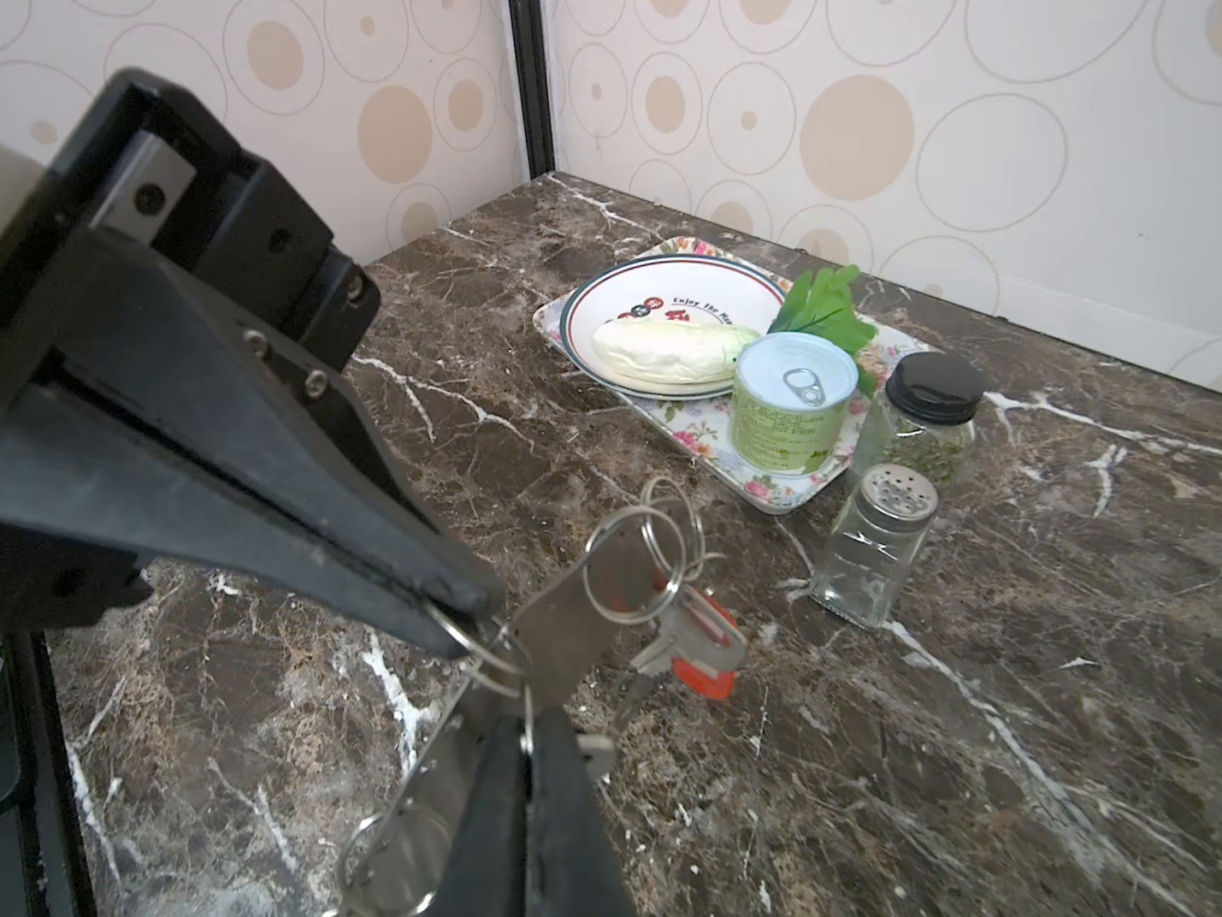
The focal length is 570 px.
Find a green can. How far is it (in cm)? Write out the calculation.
Location: (796, 373)
Endpoints: (785, 472), (801, 333)
Span in the image = √((801 − 785)² + (472 − 333)²) = 140 px
True span ≈ 9.1 cm
Distance = focal length × true span ÷ span in the image = 570 × 9.1 ÷ 140 = 37.0 cm
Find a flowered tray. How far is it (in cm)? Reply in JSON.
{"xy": [693, 423], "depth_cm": 44.8}
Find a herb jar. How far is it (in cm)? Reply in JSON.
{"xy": [921, 412], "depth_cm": 30.3}
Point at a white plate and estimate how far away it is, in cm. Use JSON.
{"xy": [693, 287], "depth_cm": 55.4}
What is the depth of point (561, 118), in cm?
81.9
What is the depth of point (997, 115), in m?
0.46
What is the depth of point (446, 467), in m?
0.45
